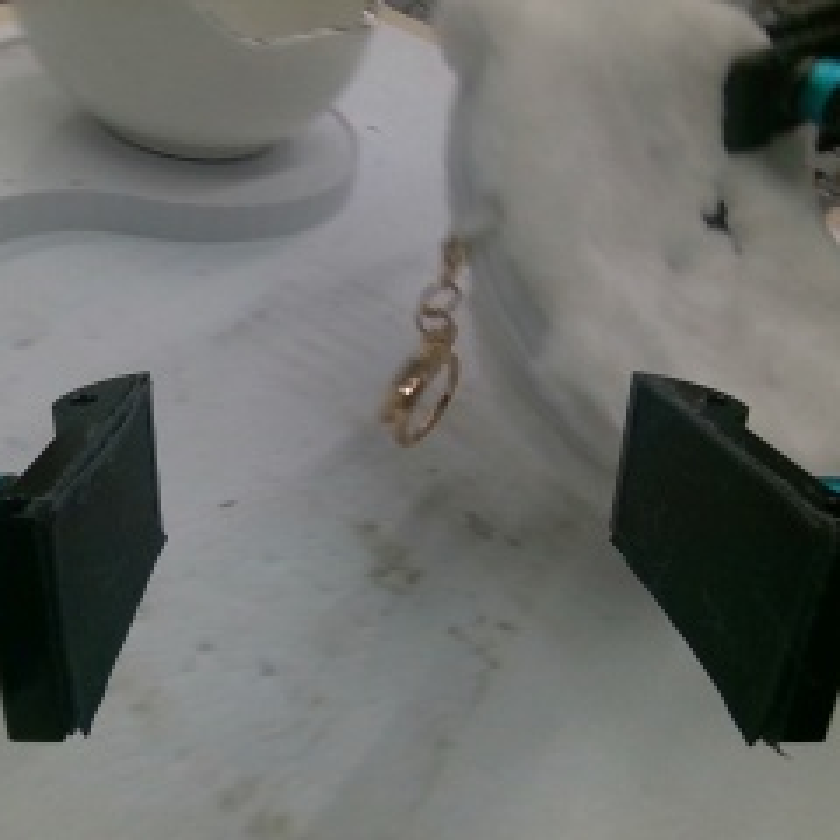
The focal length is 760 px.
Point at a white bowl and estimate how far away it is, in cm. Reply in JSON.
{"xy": [204, 78], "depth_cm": 25.2}
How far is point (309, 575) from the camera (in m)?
0.185
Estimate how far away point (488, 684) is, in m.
0.174
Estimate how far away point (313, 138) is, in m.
0.344
